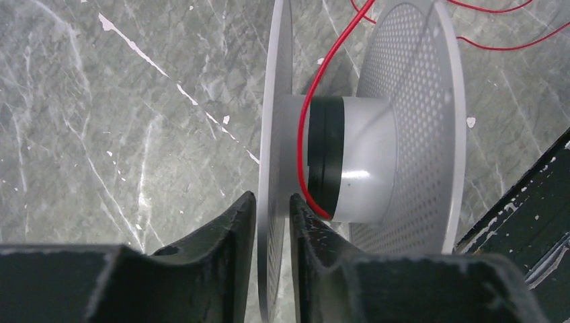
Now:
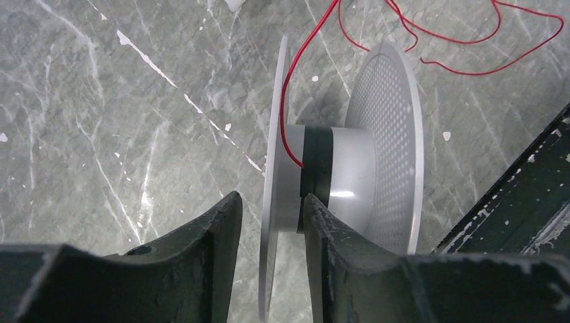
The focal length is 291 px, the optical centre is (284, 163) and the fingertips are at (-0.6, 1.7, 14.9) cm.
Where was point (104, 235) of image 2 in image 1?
[103, 239]
